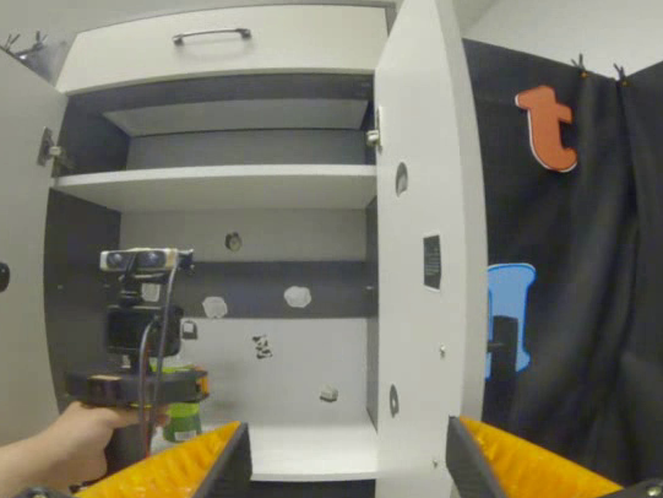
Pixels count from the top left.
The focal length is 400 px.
Camera-wise, pixel (514, 269) or pixel (422, 71), which is closer?
pixel (422, 71)
In this image, which is closer: pixel (601, 353) or pixel (77, 187)?
pixel (77, 187)
Give me the depth of pixel (358, 423). (in millimetres)
680 mm
How far is pixel (579, 247) beyond pixel (333, 487) as seen from the camera, in millimetres?
126 mm
Between pixel (422, 71) and pixel (514, 269), how far is it, in millimetres?
716 mm
